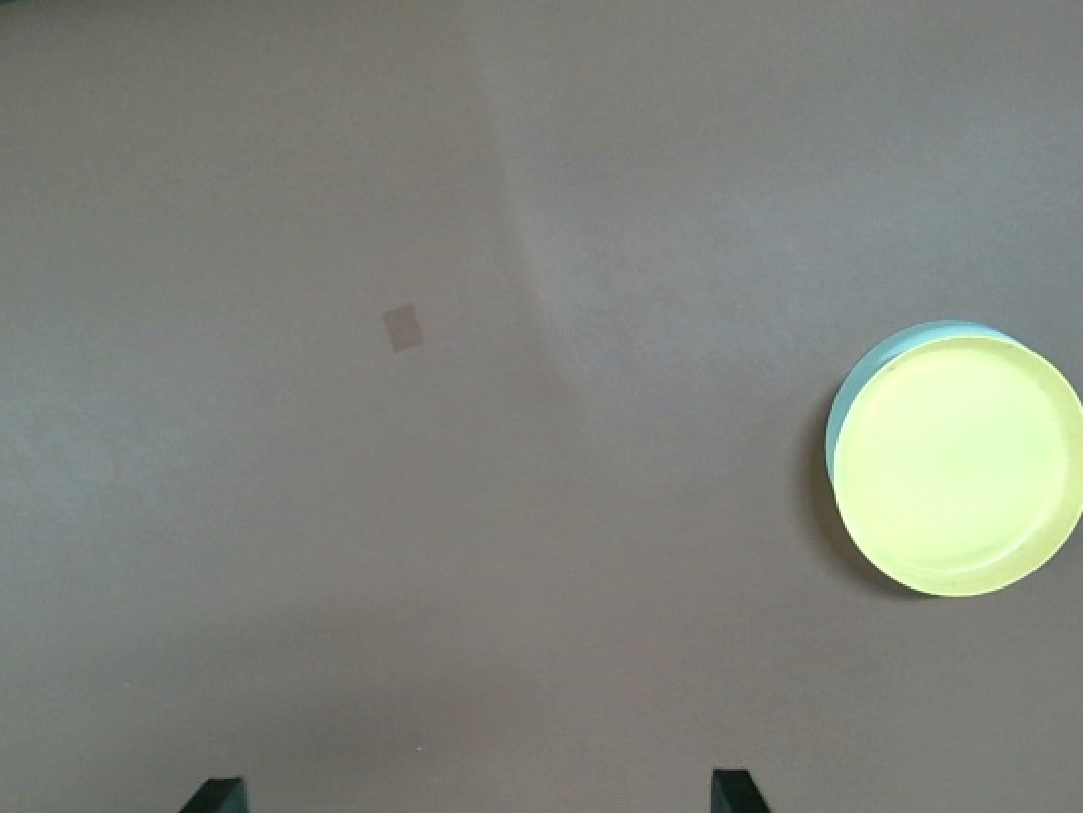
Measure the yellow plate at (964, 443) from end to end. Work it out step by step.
Actual size ≈ 18.6 cm
Edge pixels: (847, 523), (1080, 407)
Apparent size = √((1080 - 847)² + (523 - 407)²) = 260 px
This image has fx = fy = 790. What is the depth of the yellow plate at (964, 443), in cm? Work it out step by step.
Distance = focal length × actual size / apparent size = 790 × 18.6 / 260 = 56.5 cm
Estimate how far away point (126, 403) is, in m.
0.577
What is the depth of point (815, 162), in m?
0.562
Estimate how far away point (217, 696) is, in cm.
59.6
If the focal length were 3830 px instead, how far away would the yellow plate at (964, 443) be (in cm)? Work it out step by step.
Distance = focal length × actual size / apparent size = 3830 × 18.6 / 260 = 274.0 cm
